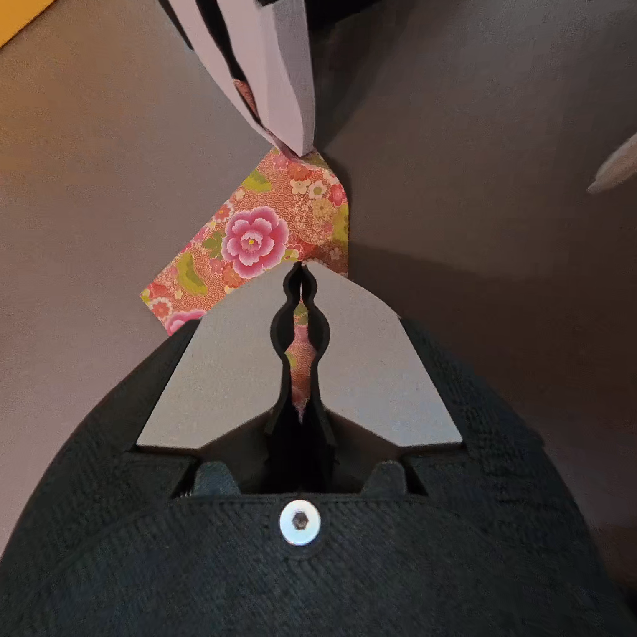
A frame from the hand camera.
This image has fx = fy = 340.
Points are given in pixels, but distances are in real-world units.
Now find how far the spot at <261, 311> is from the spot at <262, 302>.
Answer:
About 4 millimeters.
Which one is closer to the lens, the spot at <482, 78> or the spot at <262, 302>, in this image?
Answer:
The spot at <262, 302>.
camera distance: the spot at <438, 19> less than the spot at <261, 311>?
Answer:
No.
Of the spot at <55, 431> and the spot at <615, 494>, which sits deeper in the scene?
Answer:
The spot at <55, 431>.
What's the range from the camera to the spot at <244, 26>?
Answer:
About 97 millimeters.
